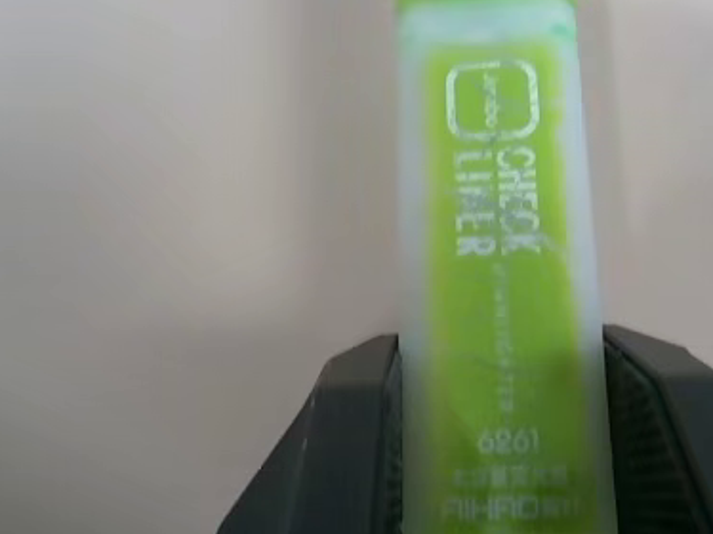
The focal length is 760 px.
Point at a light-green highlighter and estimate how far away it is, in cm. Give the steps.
Pixel: (494, 243)
Endpoints: (403, 234), (590, 230)
Span in pixels = √((590 − 403)² + (234 − 230)²) = 187 px
Actual span ≈ 2.1 cm
Depth = focal length × actual span / span in pixels = 760 × 2.1 / 187 = 8.5 cm
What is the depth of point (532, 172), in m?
0.086
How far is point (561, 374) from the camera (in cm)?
8.2
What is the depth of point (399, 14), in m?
0.092
